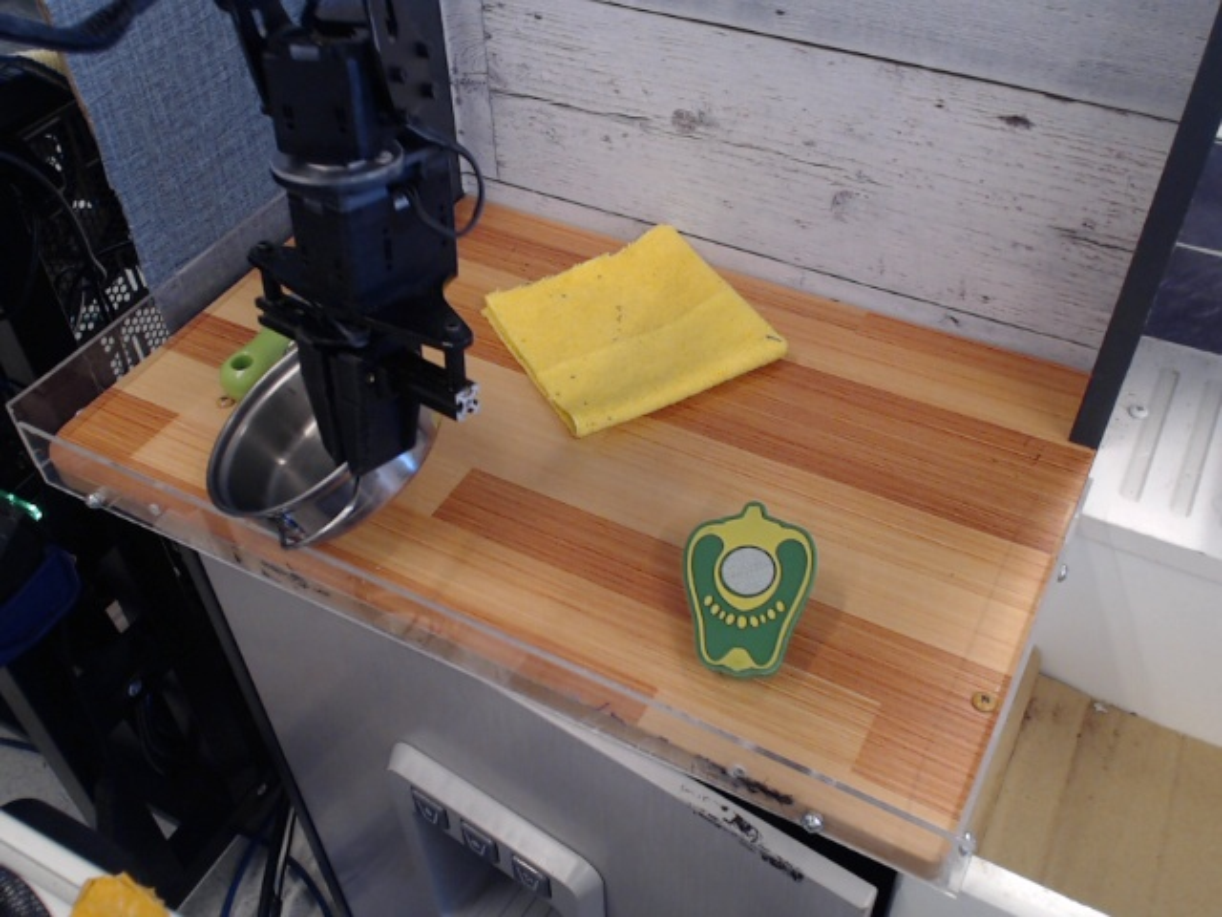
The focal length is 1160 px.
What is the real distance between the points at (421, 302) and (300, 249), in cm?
4.1
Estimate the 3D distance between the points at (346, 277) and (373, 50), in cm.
6.7
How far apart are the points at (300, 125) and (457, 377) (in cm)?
8.6
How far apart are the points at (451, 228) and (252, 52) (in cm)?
8.1
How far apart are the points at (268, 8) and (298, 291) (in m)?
0.086
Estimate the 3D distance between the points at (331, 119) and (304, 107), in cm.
0.8
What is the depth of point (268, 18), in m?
0.342
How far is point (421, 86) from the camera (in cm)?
35.7
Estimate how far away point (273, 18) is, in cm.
34.4
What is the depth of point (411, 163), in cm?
35.8
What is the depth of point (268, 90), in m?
0.345
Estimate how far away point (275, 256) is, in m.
0.400
